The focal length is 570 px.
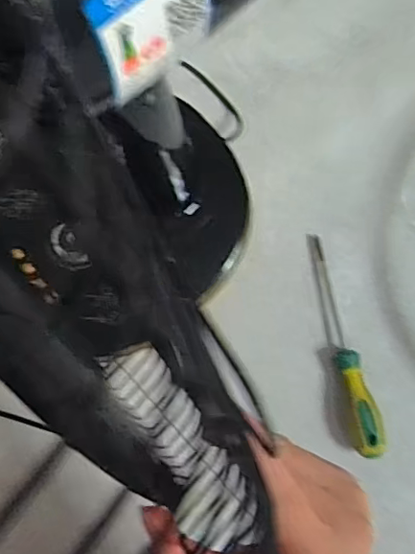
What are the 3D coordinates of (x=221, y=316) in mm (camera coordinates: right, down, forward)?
(15, 43, 604)

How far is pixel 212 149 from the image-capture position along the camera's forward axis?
23.04 inches

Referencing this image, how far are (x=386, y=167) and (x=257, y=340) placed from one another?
234 millimetres

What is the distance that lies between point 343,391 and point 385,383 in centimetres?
5.3

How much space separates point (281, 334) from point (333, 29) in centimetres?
35.3

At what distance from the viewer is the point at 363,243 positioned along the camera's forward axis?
0.62 m

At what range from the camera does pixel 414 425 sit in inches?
24.00

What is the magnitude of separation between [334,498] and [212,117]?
469 mm

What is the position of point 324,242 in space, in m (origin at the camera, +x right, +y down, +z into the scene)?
(0.127, -0.038, 0.624)

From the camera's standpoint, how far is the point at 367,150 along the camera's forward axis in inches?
24.37

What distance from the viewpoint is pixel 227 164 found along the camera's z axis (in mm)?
595

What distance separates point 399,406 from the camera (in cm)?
61.0

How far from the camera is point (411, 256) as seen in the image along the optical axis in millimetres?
645

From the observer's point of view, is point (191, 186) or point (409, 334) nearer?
point (191, 186)

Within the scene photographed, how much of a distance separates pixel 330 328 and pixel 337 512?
0.39 m

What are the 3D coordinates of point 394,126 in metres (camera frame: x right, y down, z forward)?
(0.204, -0.163, 0.633)

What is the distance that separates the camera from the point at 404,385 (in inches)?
24.27

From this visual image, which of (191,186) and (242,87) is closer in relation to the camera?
(191,186)

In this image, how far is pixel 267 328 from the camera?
61.1cm

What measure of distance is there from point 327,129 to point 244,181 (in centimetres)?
10.4
